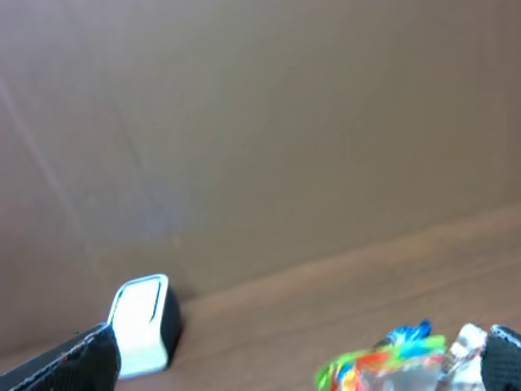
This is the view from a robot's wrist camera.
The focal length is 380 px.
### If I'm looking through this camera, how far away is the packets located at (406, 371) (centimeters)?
About 34.5 cm

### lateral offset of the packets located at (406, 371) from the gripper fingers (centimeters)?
Right 9.9 cm

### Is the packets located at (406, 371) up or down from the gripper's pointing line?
Down

